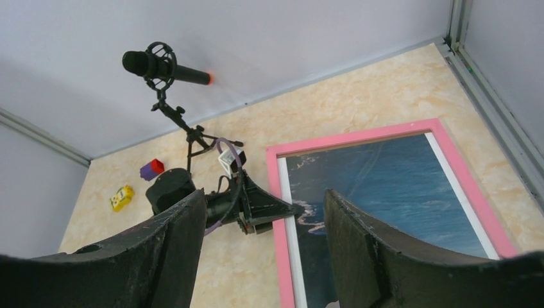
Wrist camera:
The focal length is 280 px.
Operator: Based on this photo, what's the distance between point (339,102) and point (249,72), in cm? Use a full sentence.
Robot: The distance separating point (339,102) and point (249,72) is roughly 25.0 centimeters.
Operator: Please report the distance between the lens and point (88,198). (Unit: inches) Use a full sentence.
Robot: The camera sees point (88,198) at a depth of 34.1 inches.
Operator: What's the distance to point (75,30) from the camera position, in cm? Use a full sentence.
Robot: Relative to the camera, point (75,30) sits at a depth of 61.5 centimeters.
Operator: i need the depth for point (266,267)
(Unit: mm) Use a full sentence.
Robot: Measured from the camera, point (266,267) is 529 millimeters away.
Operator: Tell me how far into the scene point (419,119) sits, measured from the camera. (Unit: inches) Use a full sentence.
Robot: From where the picture was taken, point (419,119) is about 22.0 inches away.
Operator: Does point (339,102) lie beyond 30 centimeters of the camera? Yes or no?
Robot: Yes
